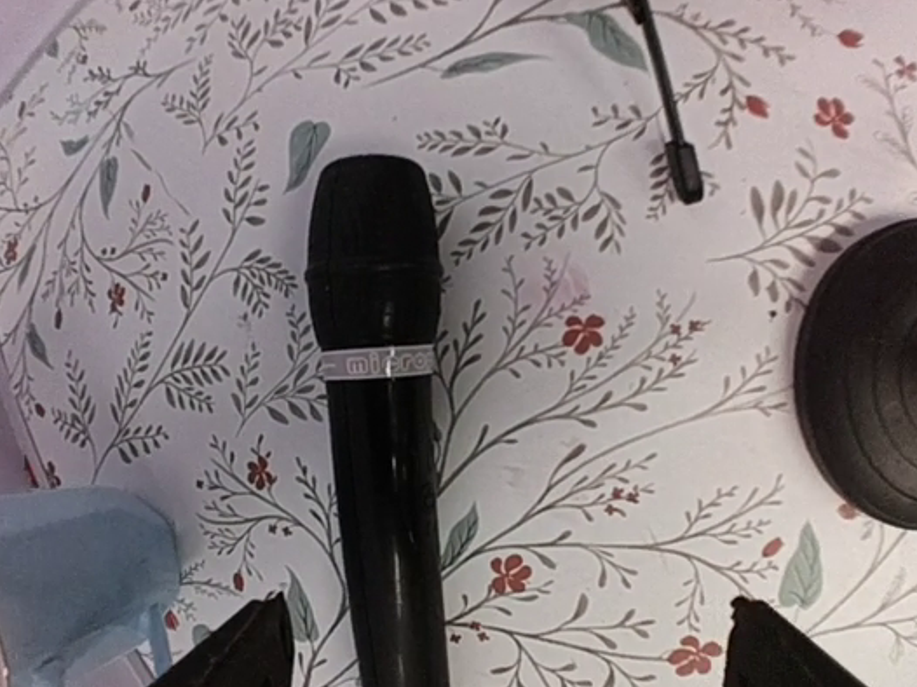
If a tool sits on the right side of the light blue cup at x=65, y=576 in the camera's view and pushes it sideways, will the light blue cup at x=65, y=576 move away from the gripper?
yes
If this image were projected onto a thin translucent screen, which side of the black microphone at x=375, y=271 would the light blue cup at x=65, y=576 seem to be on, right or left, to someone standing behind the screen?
right
